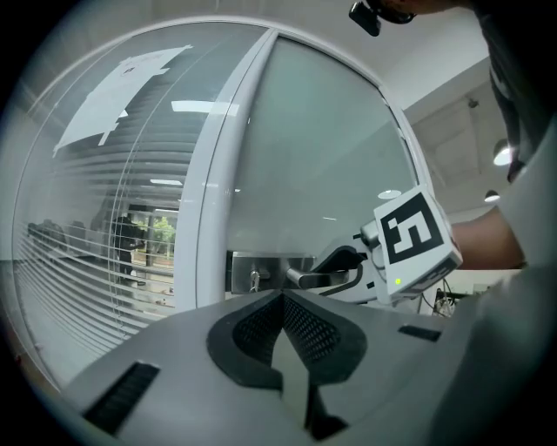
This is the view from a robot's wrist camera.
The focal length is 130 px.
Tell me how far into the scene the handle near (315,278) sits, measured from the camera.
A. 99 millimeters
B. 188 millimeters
B.
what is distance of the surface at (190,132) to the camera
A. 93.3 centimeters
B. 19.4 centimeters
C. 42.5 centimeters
B.
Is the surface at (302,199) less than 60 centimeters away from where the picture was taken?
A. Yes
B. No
A.
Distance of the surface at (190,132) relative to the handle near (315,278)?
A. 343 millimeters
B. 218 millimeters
A.
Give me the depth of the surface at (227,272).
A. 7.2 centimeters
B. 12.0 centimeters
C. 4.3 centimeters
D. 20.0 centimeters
D.
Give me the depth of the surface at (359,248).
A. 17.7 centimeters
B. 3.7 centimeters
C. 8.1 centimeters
A.
